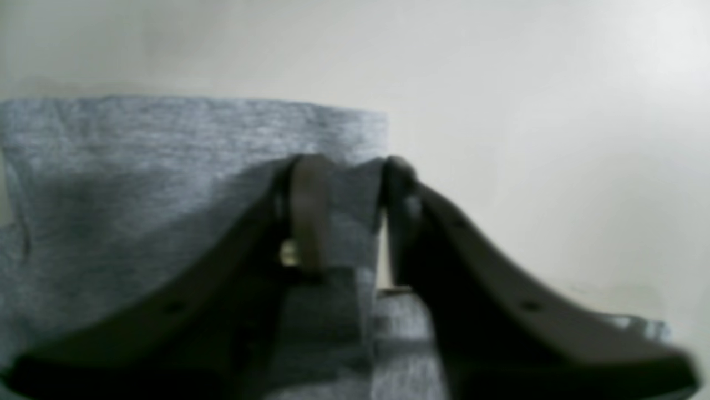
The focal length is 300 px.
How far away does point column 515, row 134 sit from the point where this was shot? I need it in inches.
Looks like 5.2 in.
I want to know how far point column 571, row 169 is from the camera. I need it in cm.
Roughly 13.3 cm.
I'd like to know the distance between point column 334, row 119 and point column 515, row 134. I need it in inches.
About 3.1 in apart.
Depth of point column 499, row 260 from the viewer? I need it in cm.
6.8 cm, roughly.
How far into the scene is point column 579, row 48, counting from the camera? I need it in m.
0.121 m or so.
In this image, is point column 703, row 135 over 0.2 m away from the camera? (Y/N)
N.
